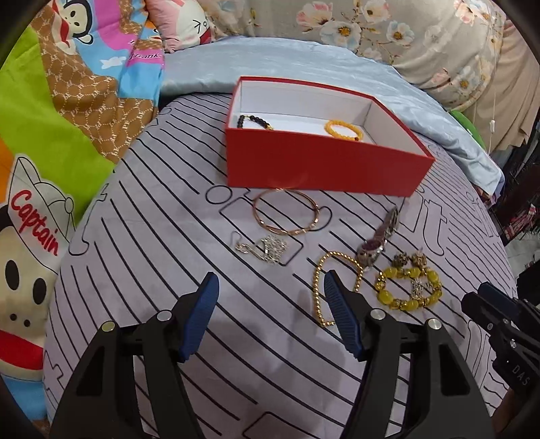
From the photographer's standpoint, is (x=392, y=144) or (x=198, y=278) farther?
(x=392, y=144)

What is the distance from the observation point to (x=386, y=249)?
179 millimetres

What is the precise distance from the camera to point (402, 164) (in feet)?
0.589

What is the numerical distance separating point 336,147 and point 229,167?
0.097 m

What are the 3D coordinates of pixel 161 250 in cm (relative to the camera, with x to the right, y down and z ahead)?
(-8.9, 2.6, 15.2)

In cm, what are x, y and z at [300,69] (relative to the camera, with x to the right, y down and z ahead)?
(7.9, -38.7, 43.0)

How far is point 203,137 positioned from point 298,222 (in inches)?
6.78

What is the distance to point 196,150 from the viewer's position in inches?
9.15

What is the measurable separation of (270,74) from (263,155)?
1.013 ft

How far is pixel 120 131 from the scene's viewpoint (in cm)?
28.0

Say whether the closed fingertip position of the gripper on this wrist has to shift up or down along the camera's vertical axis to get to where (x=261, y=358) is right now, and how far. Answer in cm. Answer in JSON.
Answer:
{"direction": "down", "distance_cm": 5.8}

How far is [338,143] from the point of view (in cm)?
16.2

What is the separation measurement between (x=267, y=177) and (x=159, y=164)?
0.423ft

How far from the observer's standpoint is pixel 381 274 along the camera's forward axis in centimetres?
16.1

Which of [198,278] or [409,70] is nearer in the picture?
[198,278]

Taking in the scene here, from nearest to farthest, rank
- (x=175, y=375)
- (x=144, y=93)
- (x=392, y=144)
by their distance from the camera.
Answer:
(x=175, y=375)
(x=392, y=144)
(x=144, y=93)

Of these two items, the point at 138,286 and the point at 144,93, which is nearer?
the point at 138,286

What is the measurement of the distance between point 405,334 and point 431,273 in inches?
5.84

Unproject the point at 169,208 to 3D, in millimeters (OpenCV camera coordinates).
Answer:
(-93, -10, 177)

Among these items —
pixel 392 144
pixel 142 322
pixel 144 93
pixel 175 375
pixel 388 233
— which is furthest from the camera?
pixel 144 93

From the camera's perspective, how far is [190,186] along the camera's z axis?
0.640ft

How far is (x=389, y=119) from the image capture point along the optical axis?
25.1 cm

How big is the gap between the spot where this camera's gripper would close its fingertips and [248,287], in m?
0.027

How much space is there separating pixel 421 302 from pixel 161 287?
22.5 cm

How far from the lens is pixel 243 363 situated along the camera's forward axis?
113 millimetres

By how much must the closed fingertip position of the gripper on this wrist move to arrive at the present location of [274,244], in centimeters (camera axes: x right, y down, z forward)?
(0.4, -1.4, 4.0)

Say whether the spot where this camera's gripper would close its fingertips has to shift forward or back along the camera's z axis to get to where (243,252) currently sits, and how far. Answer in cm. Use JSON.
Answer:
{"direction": "forward", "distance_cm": 3.2}
